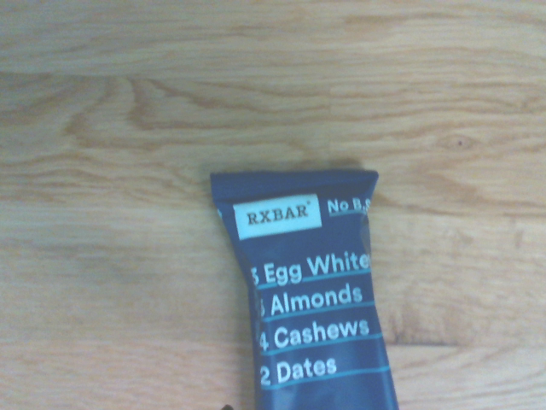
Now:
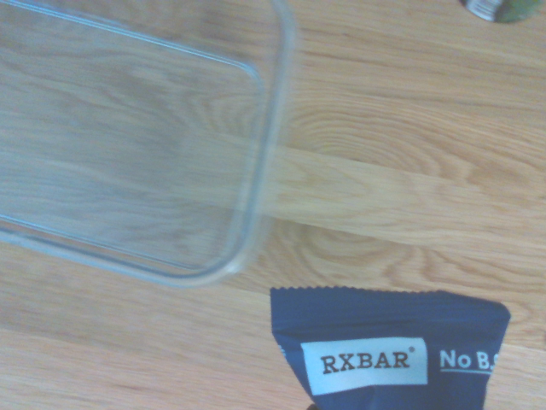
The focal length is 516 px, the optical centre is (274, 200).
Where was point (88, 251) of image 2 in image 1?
out of view
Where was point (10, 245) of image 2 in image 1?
out of view
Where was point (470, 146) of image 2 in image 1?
out of view
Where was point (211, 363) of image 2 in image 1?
out of view
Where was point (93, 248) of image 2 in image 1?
out of view
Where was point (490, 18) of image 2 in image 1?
out of view
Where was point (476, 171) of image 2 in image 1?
out of view
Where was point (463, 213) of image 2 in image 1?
[192, 15]
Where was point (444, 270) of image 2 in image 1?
[169, 108]
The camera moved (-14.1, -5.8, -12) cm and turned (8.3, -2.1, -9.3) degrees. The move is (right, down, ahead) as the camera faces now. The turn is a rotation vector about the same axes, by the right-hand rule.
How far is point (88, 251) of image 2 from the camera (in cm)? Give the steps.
In image 1: out of view, so can't triangulate
Estimated depth: about 32.4 cm
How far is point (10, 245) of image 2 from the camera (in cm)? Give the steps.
In image 1: out of view, so can't triangulate
Estimated depth: about 32.3 cm
